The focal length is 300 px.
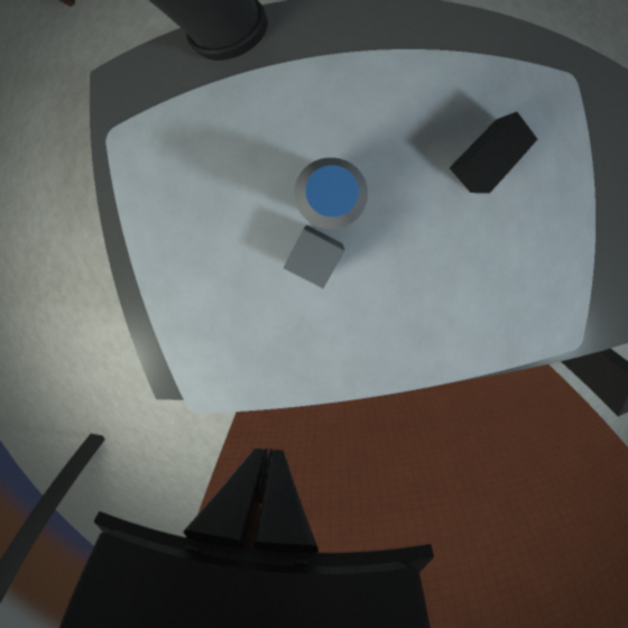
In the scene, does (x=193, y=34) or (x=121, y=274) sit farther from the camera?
(x=121, y=274)

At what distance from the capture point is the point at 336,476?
0.537 m

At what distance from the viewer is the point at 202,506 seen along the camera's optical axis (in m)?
0.478

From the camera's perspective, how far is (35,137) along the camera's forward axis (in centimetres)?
88.7

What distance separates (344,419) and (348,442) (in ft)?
0.257

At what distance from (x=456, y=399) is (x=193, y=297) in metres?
0.677

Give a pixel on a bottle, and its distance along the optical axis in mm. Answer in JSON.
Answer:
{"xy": [331, 193], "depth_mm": 156}

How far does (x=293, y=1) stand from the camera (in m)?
0.198

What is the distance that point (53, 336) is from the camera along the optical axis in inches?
52.67

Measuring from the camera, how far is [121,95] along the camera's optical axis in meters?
0.240

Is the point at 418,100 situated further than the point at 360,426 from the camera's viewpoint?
No

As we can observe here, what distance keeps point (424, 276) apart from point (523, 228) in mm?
144

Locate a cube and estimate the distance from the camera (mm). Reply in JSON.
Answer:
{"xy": [314, 256], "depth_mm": 268}

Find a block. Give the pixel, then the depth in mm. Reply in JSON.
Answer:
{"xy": [493, 154], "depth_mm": 219}

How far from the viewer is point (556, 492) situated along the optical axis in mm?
360

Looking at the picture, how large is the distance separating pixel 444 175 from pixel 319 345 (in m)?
0.242

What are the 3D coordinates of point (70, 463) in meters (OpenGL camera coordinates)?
(-1.633, -1.002, -1.324)

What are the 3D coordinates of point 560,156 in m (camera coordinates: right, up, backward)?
(0.309, 0.198, -0.242)

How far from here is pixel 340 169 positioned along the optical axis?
0.151m

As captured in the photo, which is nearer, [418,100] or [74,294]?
[418,100]
